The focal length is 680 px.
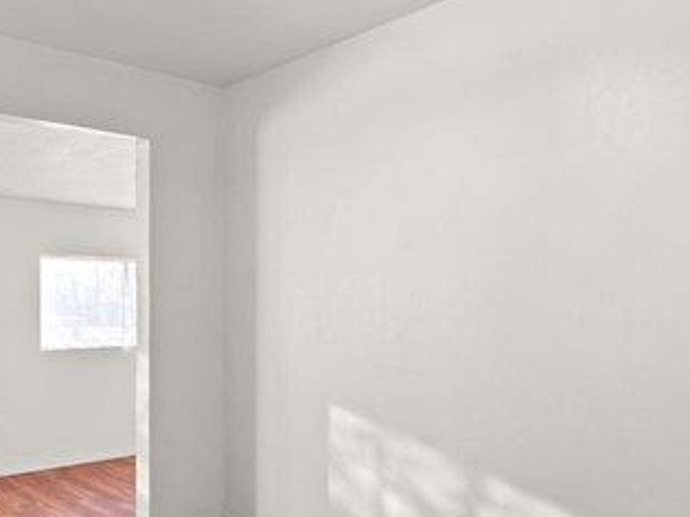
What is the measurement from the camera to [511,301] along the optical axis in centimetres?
279

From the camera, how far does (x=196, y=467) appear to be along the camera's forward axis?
13.0ft

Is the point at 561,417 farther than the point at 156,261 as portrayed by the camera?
No

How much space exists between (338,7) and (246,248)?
150 cm

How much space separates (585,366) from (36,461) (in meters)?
5.28

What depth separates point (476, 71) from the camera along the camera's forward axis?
9.81 ft

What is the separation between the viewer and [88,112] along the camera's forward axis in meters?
3.67

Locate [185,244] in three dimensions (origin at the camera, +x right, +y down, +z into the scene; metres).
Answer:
(-0.97, -0.08, 4.05)

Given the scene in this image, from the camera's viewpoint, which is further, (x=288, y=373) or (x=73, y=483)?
(x=73, y=483)

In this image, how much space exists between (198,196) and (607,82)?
241 cm

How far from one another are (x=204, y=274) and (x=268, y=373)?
746 millimetres

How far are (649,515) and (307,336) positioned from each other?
1871mm

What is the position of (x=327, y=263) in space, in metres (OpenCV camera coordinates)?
(-0.10, 0.04, 3.57)

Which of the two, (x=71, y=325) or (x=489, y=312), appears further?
(x=71, y=325)

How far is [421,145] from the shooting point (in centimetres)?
316

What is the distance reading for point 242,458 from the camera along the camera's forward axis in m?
3.98

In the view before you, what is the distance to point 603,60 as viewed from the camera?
2600 mm

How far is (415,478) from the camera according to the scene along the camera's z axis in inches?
120

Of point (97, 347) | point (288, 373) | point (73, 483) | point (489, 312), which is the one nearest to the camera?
point (489, 312)

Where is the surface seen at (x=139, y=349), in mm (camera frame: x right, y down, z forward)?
(-1212, 538, 3879)

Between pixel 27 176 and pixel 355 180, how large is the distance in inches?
119

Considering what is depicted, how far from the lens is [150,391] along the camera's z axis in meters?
3.81

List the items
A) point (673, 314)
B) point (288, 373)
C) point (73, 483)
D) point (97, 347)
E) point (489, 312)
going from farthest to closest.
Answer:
point (97, 347), point (73, 483), point (288, 373), point (489, 312), point (673, 314)
